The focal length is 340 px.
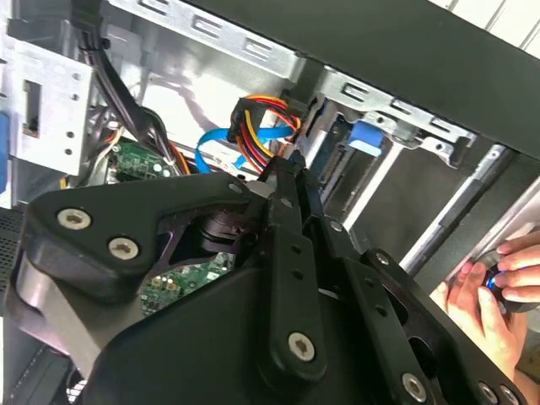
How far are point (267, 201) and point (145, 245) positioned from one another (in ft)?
0.175

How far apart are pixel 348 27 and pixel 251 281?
11.0cm

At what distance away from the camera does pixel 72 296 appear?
0.211 feet

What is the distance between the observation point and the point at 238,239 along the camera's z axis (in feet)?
0.371

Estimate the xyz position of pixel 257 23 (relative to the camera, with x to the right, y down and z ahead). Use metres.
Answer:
(-0.004, -0.071, 0.133)

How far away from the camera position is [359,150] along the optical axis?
0.588ft

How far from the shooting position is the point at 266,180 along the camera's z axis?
0.151 m

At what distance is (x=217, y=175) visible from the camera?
114 mm

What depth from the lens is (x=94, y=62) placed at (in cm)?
17.6

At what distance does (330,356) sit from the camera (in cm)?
7.2

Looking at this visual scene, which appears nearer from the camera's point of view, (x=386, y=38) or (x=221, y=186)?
(x=221, y=186)

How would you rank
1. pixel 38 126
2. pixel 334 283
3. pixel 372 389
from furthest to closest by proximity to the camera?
pixel 38 126 > pixel 334 283 > pixel 372 389

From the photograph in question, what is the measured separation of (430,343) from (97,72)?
0.650ft

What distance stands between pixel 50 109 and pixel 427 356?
7.38 inches

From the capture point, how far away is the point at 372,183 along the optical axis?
18.8cm

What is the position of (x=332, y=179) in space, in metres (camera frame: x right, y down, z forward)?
(0.036, -0.012, 0.188)

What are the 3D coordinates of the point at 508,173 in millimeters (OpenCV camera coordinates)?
(118, -14, 163)

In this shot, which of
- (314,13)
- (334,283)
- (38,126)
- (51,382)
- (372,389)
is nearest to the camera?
(372,389)

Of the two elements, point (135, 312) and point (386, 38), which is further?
point (386, 38)

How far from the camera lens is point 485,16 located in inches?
11.29

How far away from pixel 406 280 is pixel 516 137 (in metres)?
0.100

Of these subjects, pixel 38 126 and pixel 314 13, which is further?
pixel 38 126
